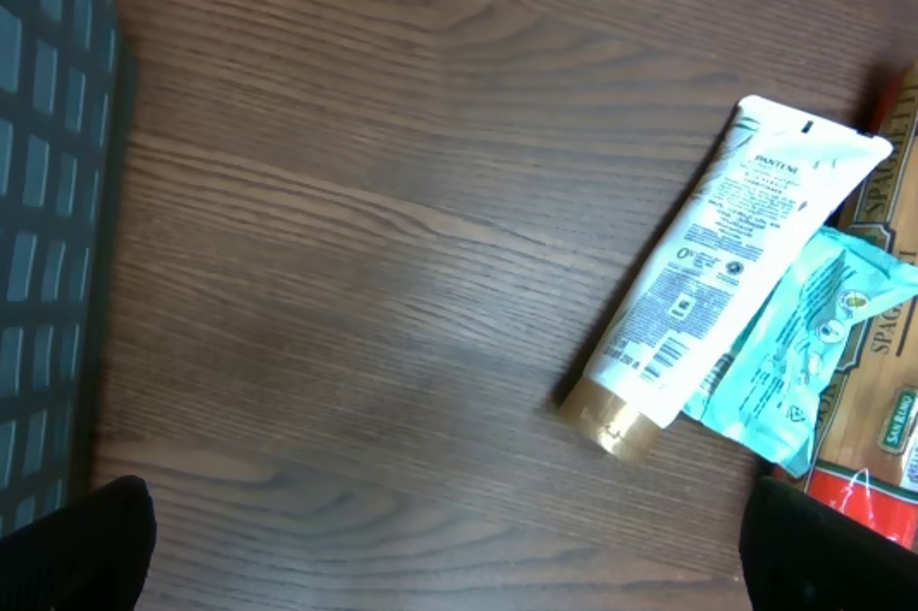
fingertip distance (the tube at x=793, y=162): 289 mm
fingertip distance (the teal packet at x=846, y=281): 280 mm
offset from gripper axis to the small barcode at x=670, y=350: right by 114 mm, down by 64 mm
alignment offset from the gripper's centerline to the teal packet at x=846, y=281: right by 205 mm, down by 37 mm
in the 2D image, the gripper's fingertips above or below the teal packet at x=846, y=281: below
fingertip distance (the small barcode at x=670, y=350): 211 mm
